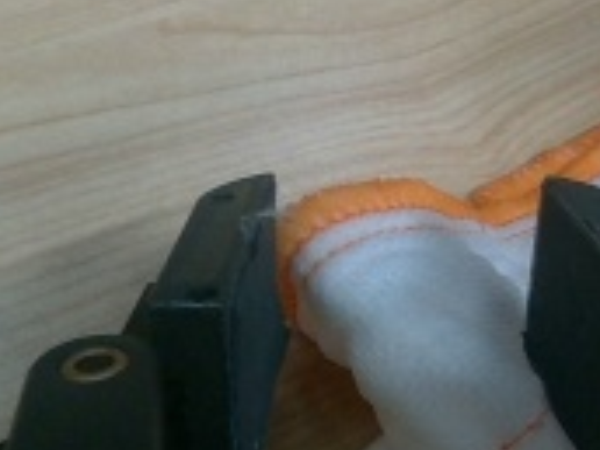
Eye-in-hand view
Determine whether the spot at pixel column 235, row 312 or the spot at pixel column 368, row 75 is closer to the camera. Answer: the spot at pixel column 235, row 312
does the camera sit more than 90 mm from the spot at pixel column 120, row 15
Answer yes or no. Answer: yes
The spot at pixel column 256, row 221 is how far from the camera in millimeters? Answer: ~91 mm
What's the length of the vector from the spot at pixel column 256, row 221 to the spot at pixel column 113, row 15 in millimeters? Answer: ~79 mm
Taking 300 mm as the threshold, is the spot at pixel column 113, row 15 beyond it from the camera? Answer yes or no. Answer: no
